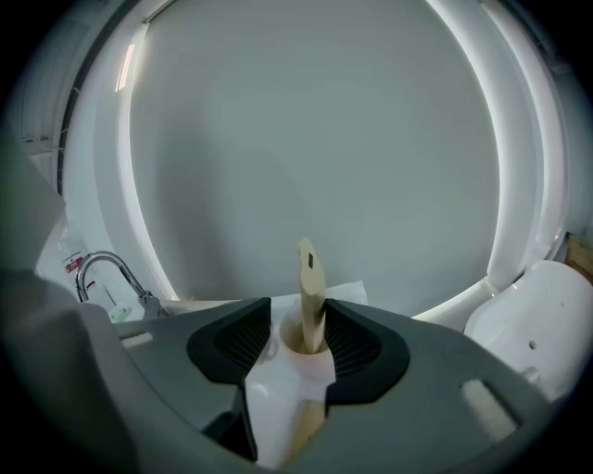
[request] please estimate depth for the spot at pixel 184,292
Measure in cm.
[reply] 48.1 centimeters.
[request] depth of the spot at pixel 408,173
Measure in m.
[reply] 0.285 meters.
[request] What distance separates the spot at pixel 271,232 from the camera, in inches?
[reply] 14.4 inches.
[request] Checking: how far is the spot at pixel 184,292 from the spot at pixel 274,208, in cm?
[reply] 54.7 centimeters.
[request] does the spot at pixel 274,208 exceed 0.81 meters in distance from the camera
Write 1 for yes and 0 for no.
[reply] 0
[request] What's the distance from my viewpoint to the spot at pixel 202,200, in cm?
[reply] 35.1 centimeters.
